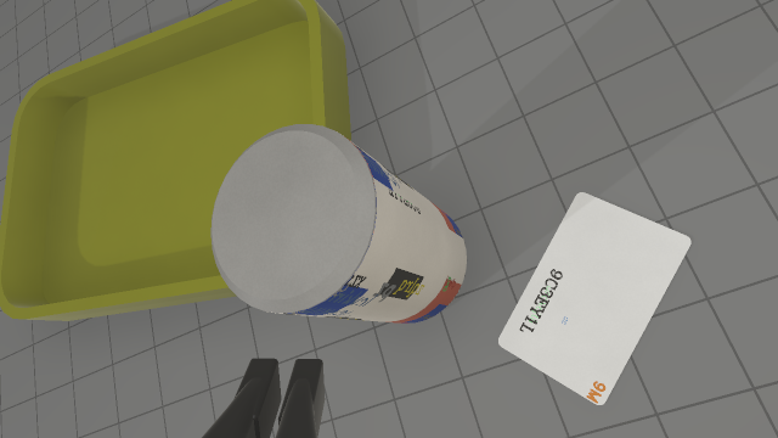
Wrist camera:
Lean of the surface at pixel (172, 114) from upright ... 90°
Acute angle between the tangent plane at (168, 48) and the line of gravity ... 0°
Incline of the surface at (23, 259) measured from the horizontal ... 90°
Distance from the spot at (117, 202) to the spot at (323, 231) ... 11 inches
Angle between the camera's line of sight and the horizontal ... 64°
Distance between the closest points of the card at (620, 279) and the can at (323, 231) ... 1 inch
